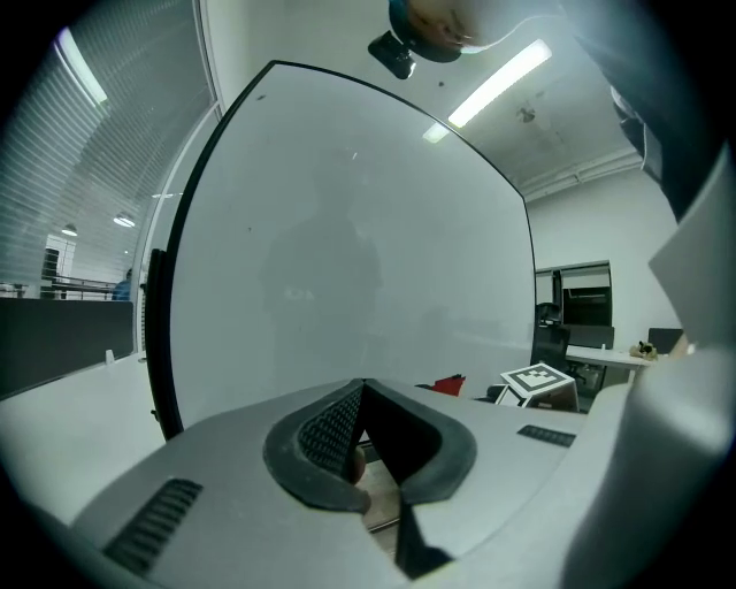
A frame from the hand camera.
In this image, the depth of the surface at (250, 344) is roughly 197 mm.
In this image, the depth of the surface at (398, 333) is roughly 286 mm.
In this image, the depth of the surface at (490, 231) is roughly 418 mm.
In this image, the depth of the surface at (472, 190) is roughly 398 mm.
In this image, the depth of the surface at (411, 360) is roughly 296 mm.
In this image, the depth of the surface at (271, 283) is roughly 212 mm.
